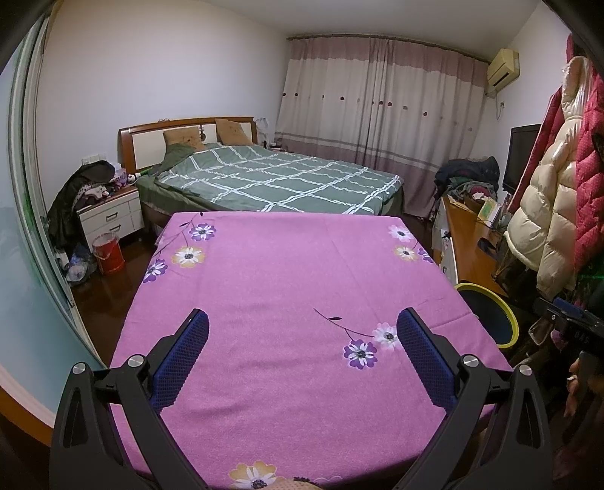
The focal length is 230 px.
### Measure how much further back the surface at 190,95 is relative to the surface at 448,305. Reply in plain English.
Compared with the surface at 448,305, the surface at 190,95 is farther from the lens by 1.583 m.

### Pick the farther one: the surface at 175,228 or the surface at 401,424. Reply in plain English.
Given the surface at 175,228 and the surface at 401,424, the farther one from the lens is the surface at 175,228.

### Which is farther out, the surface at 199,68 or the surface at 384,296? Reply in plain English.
Of the two, the surface at 199,68 and the surface at 384,296, the farther is the surface at 199,68.

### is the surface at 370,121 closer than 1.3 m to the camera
no

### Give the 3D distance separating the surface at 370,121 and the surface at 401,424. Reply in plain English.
The 3D distance between the surface at 370,121 and the surface at 401,424 comes to 3.326 m.

